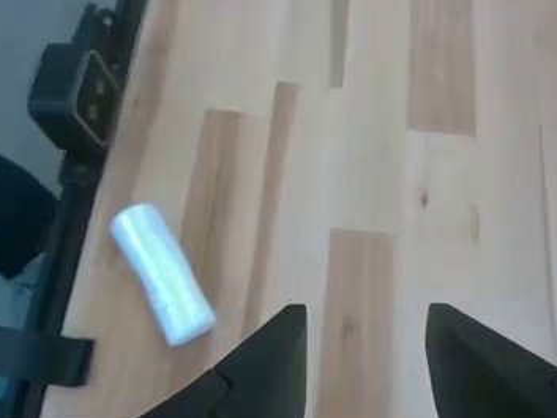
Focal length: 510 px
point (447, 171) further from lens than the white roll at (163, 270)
Yes
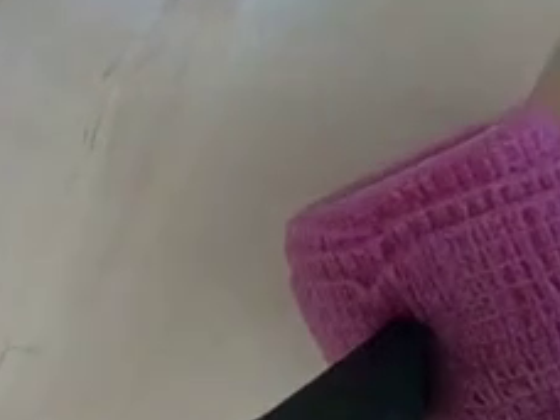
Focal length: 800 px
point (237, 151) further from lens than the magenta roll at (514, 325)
Yes
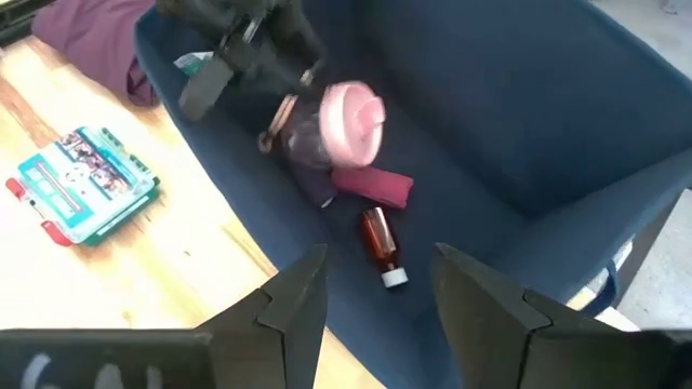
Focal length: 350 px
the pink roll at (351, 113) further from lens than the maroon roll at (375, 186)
No
